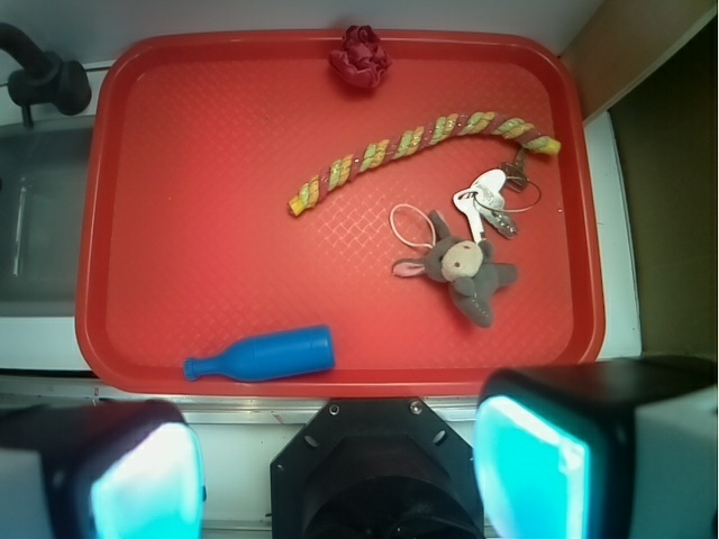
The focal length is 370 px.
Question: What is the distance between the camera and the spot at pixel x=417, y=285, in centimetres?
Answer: around 29.4 centimetres

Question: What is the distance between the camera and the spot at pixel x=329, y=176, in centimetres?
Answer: around 29.2 centimetres

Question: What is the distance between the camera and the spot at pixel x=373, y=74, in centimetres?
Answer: around 29.8 centimetres

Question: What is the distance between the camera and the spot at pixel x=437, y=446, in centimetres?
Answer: around 25.8 centimetres

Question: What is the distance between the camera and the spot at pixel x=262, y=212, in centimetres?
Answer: around 29.8 centimetres

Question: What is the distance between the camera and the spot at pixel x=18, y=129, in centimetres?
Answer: around 30.5 centimetres

